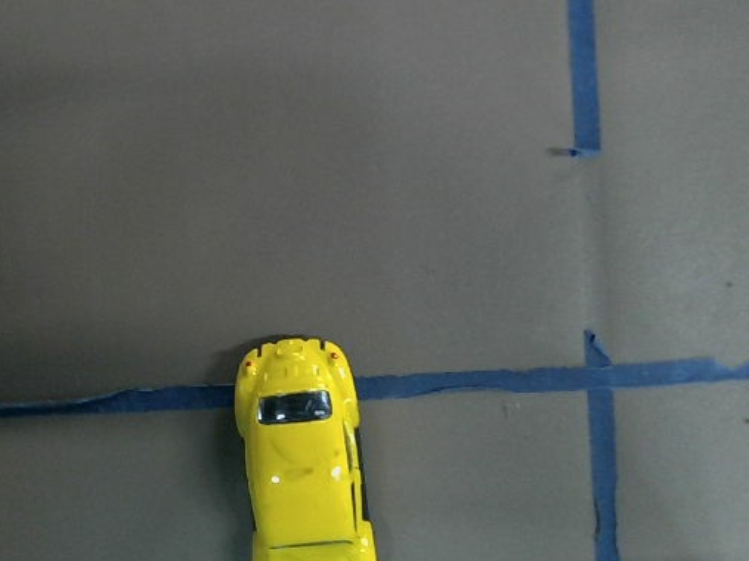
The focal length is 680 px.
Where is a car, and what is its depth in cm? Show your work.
Position in the image: (296, 396)
Edge pixels: (248, 483), (363, 470)
Span in pixels = sqrt((363 - 248)^2 + (483 - 470)^2) = 116 px
Real span ≈ 4.2 cm
Depth = focal length * real span / span in pixels = 680 * 4.2 / 116 = 24.6 cm
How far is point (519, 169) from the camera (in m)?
0.26
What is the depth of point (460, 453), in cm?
27.1
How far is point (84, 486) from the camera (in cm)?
27.7
